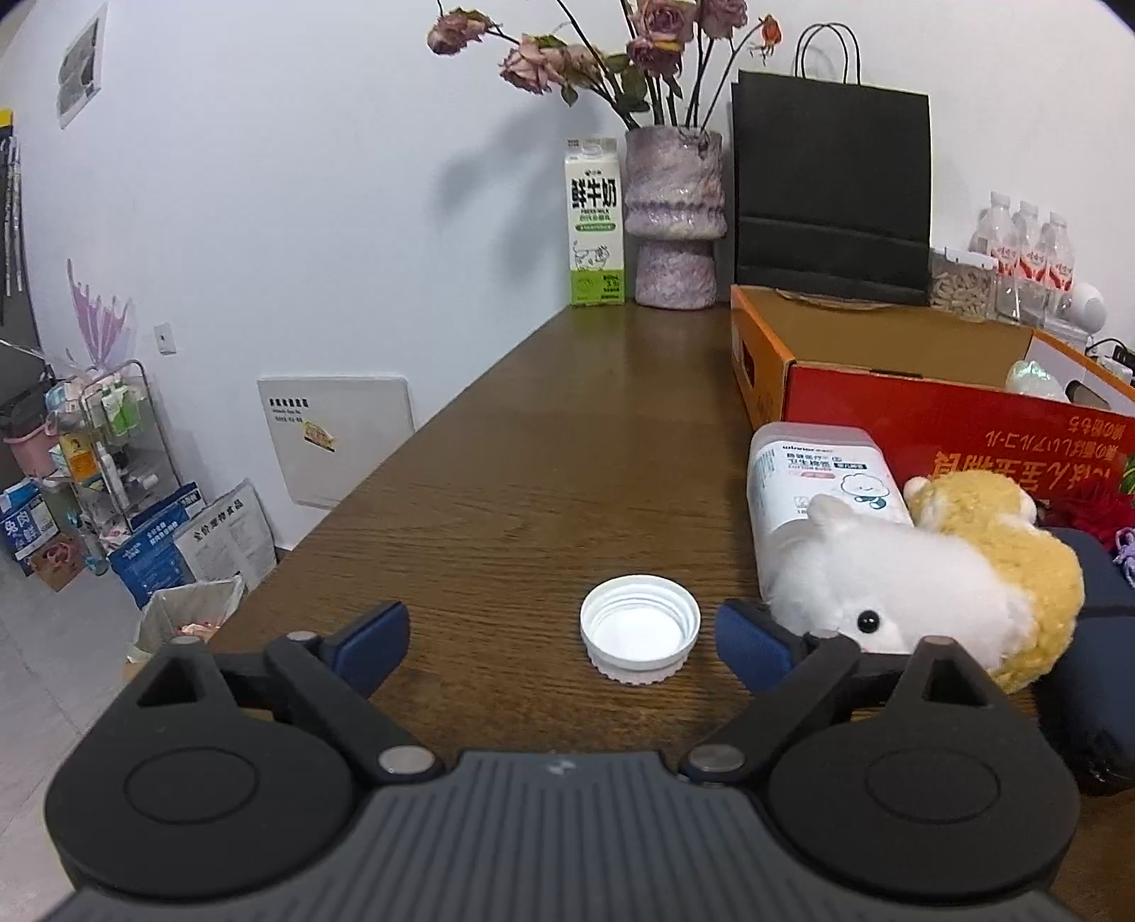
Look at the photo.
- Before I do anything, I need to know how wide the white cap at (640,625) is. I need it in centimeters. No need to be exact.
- approximately 4 cm
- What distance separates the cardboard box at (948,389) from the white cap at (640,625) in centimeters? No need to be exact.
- approximately 19 cm
